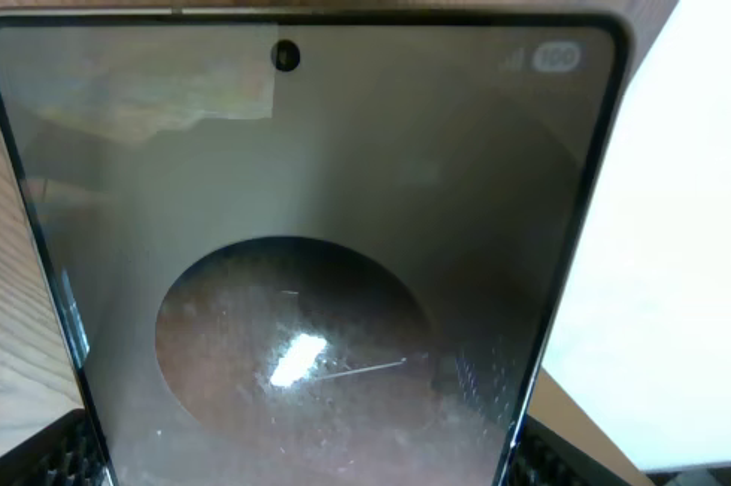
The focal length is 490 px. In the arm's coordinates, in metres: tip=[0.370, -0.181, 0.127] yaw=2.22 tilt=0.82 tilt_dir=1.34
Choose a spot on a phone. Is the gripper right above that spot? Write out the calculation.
Phone: at (300, 283)
Spot straight below the gripper: (299, 440)
Offset right in the image: about 0.011 m
Offset up in the image: about 0.031 m
Image right, in the arm's axes = (cos(yaw), sin(yaw)) = (cos(2.22), sin(2.22)) = (-0.605, 0.797)
Image up, in the arm's axes = (-sin(yaw), cos(yaw)) = (-0.797, -0.605)
Move = offset right * image right + offset up * image up = 0.011 * (-0.605, 0.797) + 0.031 * (-0.797, -0.605) = (-0.031, -0.010) m
Target = tip + move = (0.370, -0.181) + (-0.031, -0.010) = (0.339, -0.191) m
Distance to move = sqrt((-0.031)^2 + (-0.010)^2) = 0.033 m
Lined up (within 0.02 m)? 0.033 >= 0.02, so no
